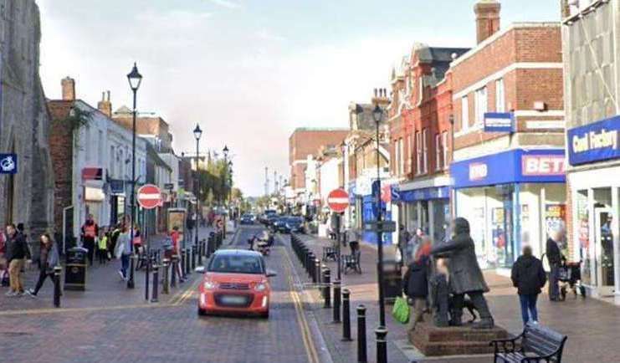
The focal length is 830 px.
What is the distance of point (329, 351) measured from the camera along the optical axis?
13891 mm

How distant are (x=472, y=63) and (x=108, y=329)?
63.9 feet

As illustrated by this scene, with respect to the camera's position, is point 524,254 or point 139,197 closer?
point 524,254

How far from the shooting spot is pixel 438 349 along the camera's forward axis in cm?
1270

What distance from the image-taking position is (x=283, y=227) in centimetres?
7581

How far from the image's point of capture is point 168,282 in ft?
81.2

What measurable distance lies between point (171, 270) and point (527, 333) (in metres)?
18.0

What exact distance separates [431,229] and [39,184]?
18281mm

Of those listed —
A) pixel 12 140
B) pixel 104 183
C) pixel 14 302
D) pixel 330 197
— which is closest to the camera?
pixel 14 302

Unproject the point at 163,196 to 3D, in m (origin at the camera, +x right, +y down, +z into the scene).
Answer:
(-12.05, 1.27, 67.94)

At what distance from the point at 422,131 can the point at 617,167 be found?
70.1ft

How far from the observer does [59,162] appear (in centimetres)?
4103

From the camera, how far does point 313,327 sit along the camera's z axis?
56.3 ft

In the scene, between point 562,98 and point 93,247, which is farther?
point 93,247

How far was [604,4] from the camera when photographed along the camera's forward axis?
2014cm

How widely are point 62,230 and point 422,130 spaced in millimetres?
17947

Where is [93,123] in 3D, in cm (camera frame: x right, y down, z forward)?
(-1174, -315, 4472)

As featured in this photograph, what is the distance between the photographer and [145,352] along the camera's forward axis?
43.8ft

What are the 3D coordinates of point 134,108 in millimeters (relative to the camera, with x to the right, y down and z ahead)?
(-5403, -2251, 25375)

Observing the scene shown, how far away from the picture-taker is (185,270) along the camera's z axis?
29938 millimetres

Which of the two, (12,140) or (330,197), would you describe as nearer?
(330,197)

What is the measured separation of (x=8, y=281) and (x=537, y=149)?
16.9 metres

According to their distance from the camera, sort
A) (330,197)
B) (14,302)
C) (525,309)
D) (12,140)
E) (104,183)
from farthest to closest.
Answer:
(104,183), (12,140), (330,197), (14,302), (525,309)
